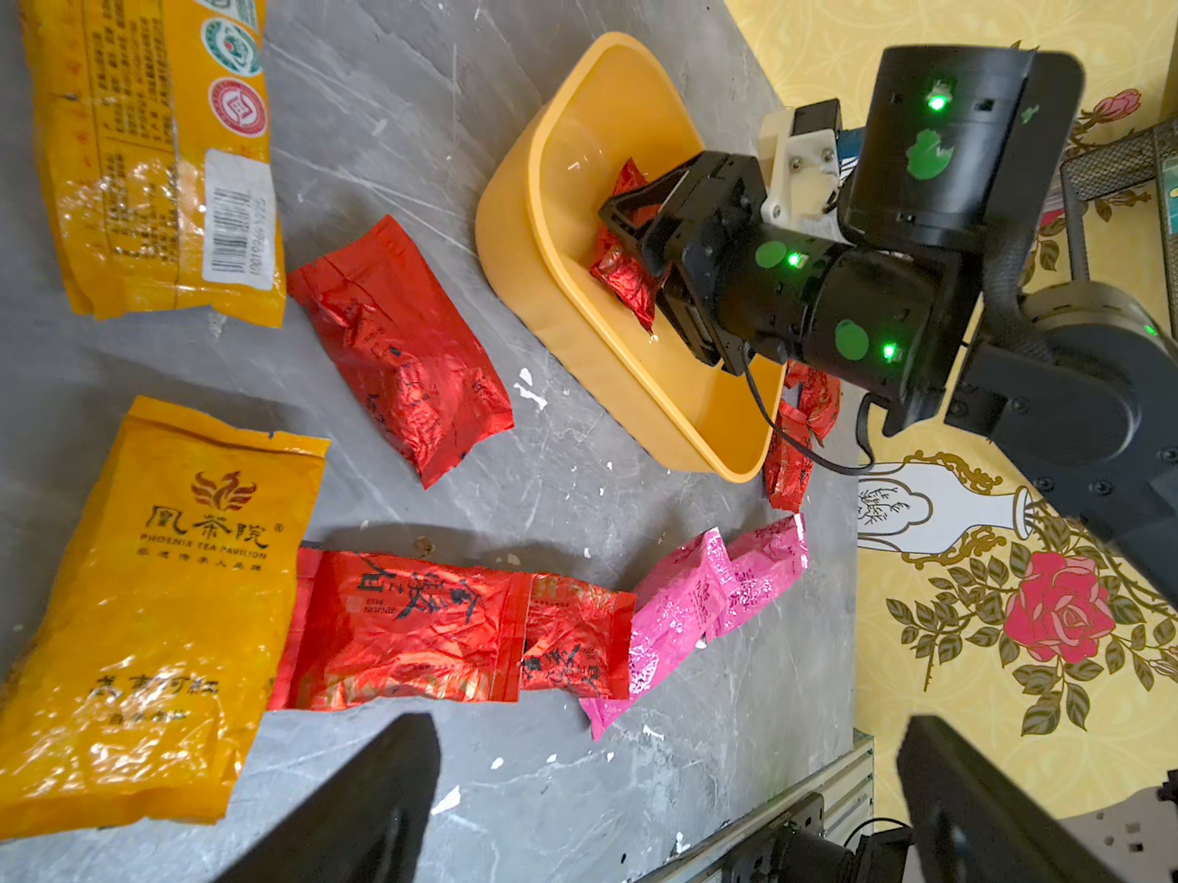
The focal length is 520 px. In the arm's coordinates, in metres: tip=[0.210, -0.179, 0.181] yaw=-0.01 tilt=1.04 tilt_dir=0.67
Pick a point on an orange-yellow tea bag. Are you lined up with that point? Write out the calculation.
Orange-yellow tea bag: at (132, 698)
Where the gripper would land if lowered straight down: (306, 624)
Offset right in the picture ≈ -0.050 m
Offset up in the picture ≈ -0.006 m
Picture right, in the arm's axes = (cos(yaw), sin(yaw)) = (cos(-0.01), sin(-0.01)) = (1.000, -0.010)
Picture up, in the arm's axes = (-sin(yaw), cos(yaw)) = (0.010, 1.000)
Move = offset right · picture right + offset up · picture up = -0.050 · (1.000, -0.010) + (-0.006) · (0.010, 1.000) = (-0.050, -0.005) m
Goal = tip + move = (0.210, -0.179) + (-0.050, -0.005) = (0.160, -0.184) m
Distance to move = √((-0.050)² + (-0.005)²) = 0.050 m
Lined up (within 0.02 m)? 0.050 ≥ 0.02, so no
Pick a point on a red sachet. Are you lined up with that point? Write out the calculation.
Red sachet: at (411, 359)
Where the gripper would land if lowered straight down: (306, 624)
Offset right in the picture ≈ 0.024 m
Offset up in the picture ≈ 0.097 m
Picture right, in the arm's axes = (cos(yaw), sin(yaw)) = (cos(-0.01), sin(-0.01)) = (1.000, -0.010)
Picture up, in the arm's axes = (-sin(yaw), cos(yaw)) = (0.010, 1.000)
Move = offset right · picture right + offset up · picture up = 0.024 · (1.000, -0.010) + 0.097 · (0.010, 1.000) = (0.025, 0.097) m
Goal = tip + move = (0.210, -0.179) + (0.025, 0.097) = (0.235, -0.082) m
Distance to move = √(0.025² + 0.097²) = 0.100 m
Lined up (within 0.02 m)? 0.100 ≥ 0.02, so no
